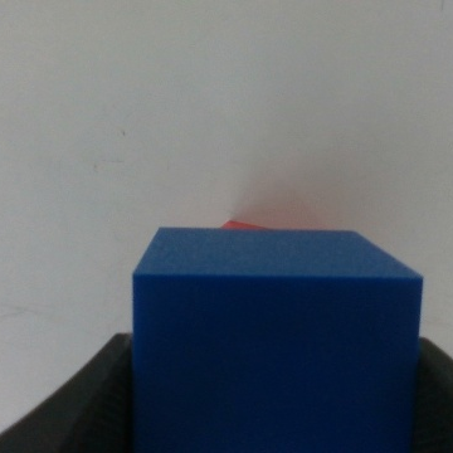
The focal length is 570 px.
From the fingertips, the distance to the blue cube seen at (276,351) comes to 0.018 meters.
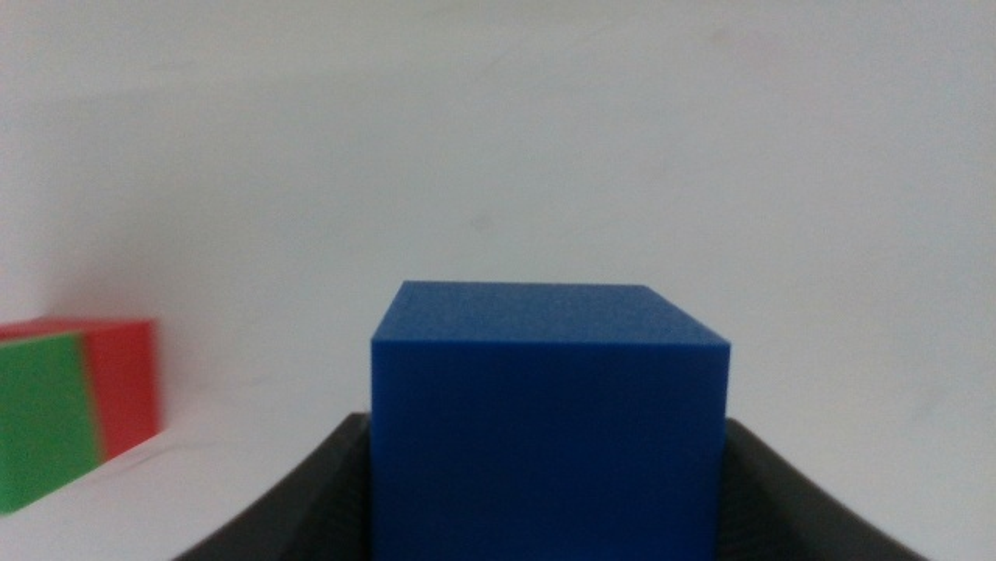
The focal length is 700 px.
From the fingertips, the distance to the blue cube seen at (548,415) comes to 0.021 meters.
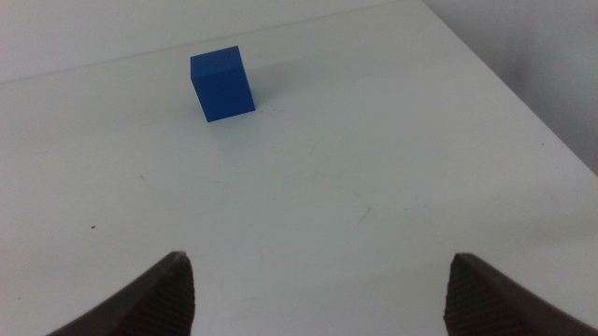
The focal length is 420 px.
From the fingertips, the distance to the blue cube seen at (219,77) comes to 0.322 meters.
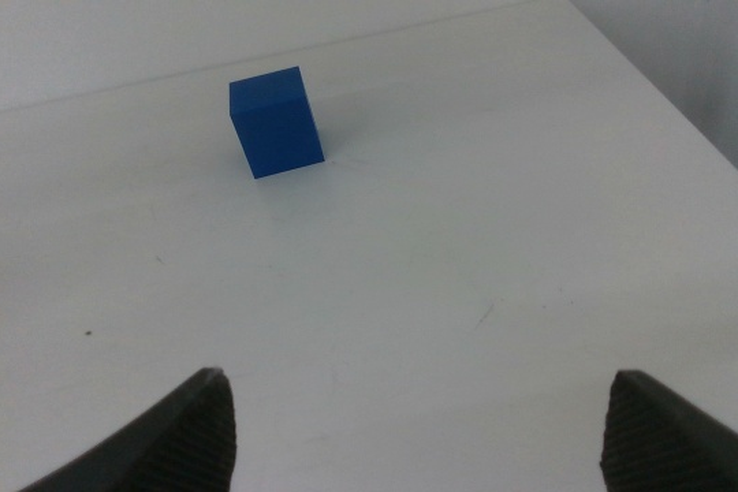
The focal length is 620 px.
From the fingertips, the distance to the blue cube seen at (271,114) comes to 0.323 meters.
